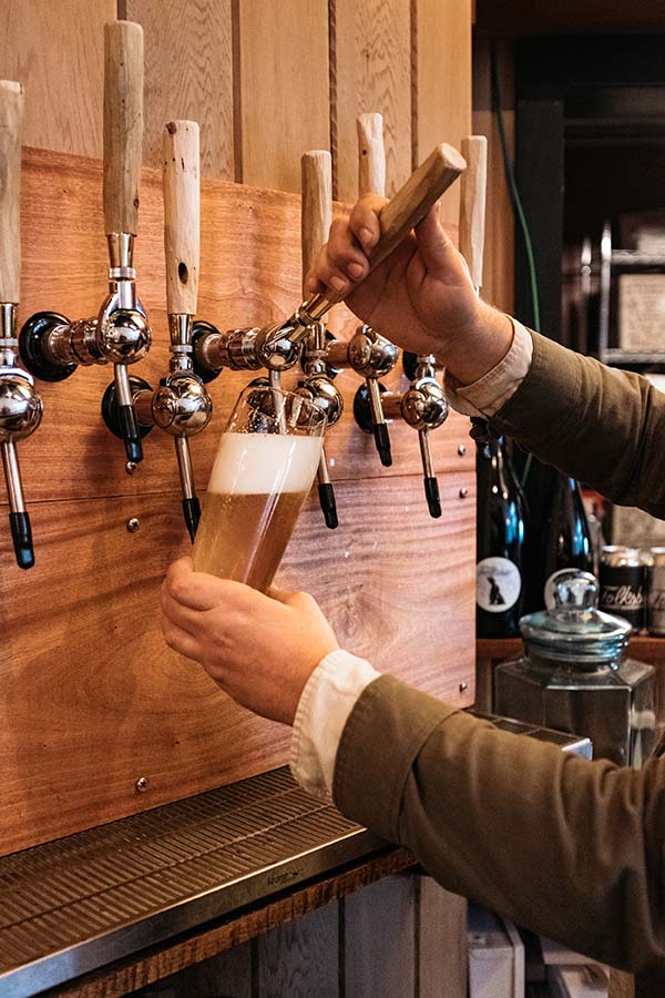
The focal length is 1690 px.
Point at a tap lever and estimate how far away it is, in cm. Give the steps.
Pixel: (123, 125)
Edges: (112, 265), (123, 21)
Size in the image = sqrt((123 - 112)**2 + (265 - 21)**2) = 244 px
Real size ~ 18.2 cm
Distance from the camera = focal length * real size / size in the image = 1690 * 18.2 / 244 = 126.1 cm
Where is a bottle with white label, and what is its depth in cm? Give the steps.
Pixel: (498, 543)
Edges: (491, 430), (500, 637)
Size in the image = sqrt((500 - 491)**2 + (637 - 430)**2) = 207 px
Real size ~ 27.5 cm
Distance from the camera = focal length * real size / size in the image = 1690 * 27.5 / 207 = 224.5 cm
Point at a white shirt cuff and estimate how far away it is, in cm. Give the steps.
Pixel: (326, 718)
Edges: (304, 788), (347, 652)
Size in the image = sqrt((347 - 304)**2 + (788 - 652)**2) = 143 px
Real size ~ 9.6 cm
Distance from the camera = focal length * real size / size in the image = 1690 * 9.6 / 143 = 113.5 cm
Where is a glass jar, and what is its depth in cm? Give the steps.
Pixel: (581, 675)
Edges: (541, 611), (638, 766)
Size in the image = sqrt((638 - 541)**2 + (766 - 611)**2) = 183 px
Real size ~ 21.0 cm
Distance from the camera = focal length * real size / size in the image = 1690 * 21.0 / 183 = 193.9 cm
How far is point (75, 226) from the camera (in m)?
1.358
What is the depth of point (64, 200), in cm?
134.7
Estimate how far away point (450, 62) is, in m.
1.842
